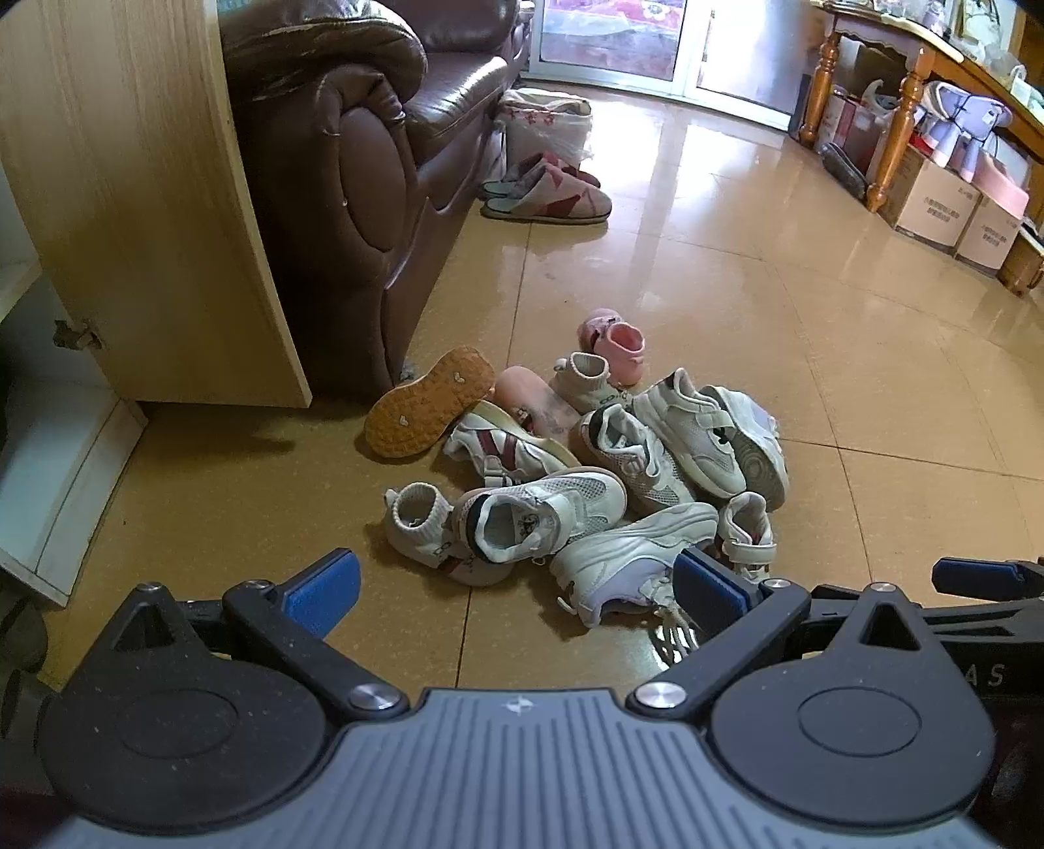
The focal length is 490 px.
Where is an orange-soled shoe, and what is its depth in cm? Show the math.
Location: (428, 402)
Opposite edges: (373, 452), (482, 355)
Apparent size = √((482 − 373)² + (452 − 355)²) = 146 px
Real size ≈ 16.2 cm
Depth = focal length × real size / apparent size = 490 × 16.2 / 146 = 54.4 cm
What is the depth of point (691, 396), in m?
0.531
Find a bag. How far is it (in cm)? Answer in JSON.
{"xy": [545, 125], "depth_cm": 87.3}
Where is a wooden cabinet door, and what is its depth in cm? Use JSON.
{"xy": [131, 216], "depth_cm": 28.4}
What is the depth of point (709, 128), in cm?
152.4
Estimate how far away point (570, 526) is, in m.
0.404
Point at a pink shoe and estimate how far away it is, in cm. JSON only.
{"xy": [620, 340], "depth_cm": 61.9}
